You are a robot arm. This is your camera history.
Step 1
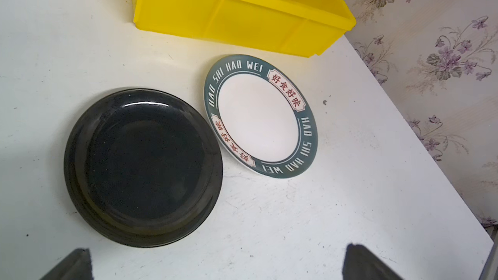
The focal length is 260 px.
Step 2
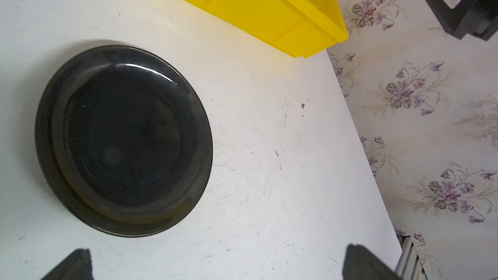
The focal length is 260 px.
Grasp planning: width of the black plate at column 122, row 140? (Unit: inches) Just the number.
5.8
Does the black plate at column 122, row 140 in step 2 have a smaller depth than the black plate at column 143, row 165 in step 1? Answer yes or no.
yes
